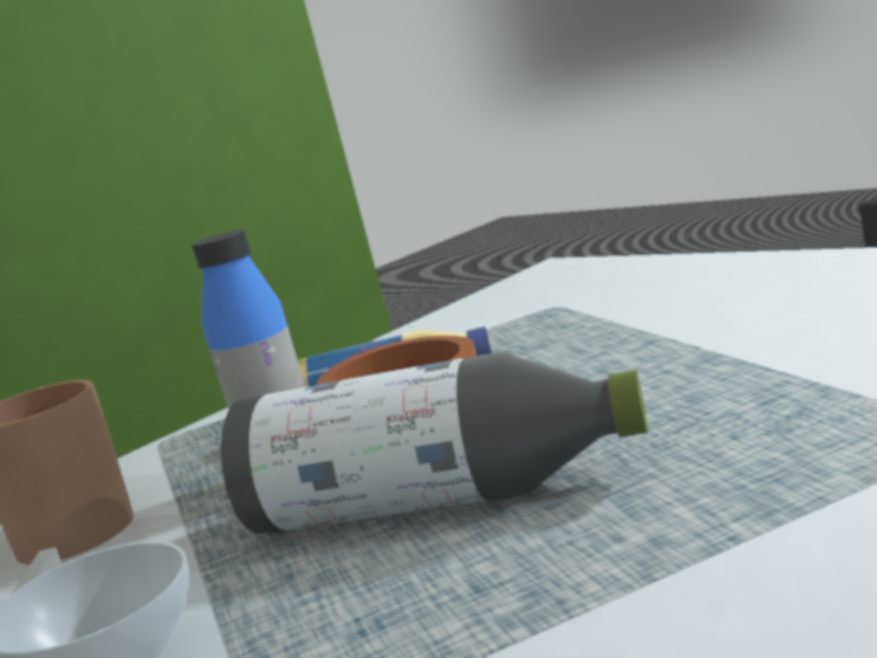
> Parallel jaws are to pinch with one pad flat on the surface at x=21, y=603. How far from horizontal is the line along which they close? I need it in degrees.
13°
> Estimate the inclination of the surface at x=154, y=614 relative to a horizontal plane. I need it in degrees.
78°
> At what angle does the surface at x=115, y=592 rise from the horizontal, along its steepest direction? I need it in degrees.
59°
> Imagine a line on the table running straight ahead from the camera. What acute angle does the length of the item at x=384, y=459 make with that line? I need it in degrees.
76°
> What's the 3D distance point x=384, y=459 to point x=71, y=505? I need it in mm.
194 mm
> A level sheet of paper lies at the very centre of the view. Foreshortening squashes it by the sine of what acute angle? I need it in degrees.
14°
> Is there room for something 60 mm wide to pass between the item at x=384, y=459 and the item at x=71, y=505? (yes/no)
yes
